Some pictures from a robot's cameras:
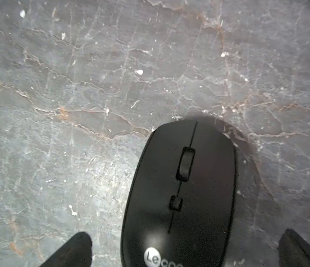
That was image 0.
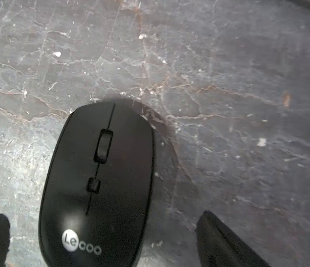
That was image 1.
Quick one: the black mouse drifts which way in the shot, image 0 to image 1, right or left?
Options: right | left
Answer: left
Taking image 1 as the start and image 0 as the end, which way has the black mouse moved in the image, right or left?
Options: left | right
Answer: right
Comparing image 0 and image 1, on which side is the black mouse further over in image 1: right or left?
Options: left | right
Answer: left
